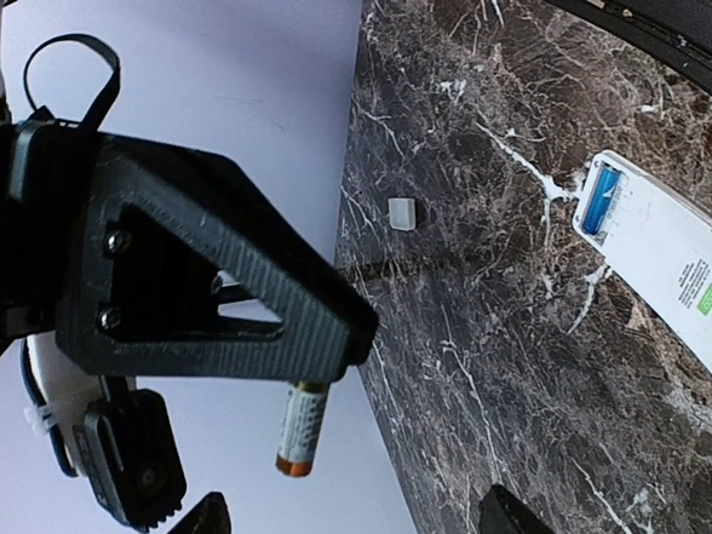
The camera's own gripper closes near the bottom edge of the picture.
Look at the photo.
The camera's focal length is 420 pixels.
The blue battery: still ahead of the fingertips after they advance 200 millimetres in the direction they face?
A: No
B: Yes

A

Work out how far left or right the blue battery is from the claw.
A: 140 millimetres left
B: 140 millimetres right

B

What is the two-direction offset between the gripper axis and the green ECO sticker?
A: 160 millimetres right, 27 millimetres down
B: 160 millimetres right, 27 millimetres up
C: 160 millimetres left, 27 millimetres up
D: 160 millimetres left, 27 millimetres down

B

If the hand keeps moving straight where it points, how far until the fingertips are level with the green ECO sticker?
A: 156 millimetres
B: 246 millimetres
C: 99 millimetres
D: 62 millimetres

D

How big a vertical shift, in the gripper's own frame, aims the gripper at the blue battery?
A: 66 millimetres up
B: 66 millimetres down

A

